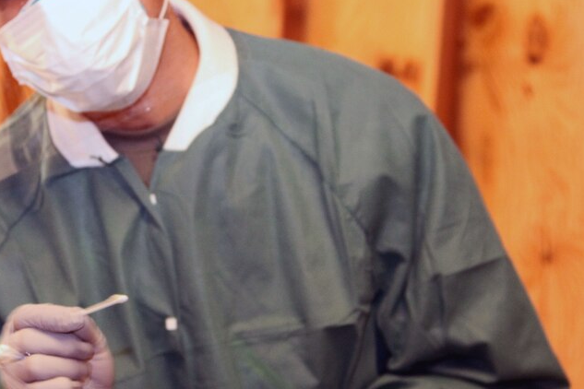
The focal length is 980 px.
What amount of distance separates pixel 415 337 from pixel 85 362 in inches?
17.7

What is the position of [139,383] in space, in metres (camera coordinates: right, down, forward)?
(-0.15, 0.18, 0.95)

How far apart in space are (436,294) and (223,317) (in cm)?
29

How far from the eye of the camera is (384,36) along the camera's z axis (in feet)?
6.34

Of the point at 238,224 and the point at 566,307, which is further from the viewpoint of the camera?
the point at 566,307

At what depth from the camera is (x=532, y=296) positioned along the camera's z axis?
187 cm

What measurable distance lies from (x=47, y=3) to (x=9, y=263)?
256mm

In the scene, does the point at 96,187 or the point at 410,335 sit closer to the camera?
the point at 96,187

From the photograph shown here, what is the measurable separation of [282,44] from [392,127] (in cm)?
17

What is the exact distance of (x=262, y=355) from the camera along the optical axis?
1013 millimetres

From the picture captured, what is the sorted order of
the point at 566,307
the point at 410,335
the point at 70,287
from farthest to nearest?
the point at 566,307
the point at 410,335
the point at 70,287

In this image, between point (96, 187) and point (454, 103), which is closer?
point (96, 187)

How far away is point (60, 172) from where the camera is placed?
0.96m

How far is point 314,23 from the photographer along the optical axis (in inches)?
78.5

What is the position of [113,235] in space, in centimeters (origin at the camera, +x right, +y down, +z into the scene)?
(-18, 4, 96)

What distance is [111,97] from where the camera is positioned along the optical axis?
3.31 feet

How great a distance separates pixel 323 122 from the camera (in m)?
1.14

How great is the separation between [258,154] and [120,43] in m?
0.19

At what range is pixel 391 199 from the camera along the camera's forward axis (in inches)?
45.3

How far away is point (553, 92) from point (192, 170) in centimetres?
102

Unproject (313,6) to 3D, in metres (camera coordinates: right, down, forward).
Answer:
(0.04, -0.38, 1.99)

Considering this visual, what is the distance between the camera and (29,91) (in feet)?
3.20

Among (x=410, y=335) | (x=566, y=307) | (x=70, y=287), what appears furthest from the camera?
(x=566, y=307)
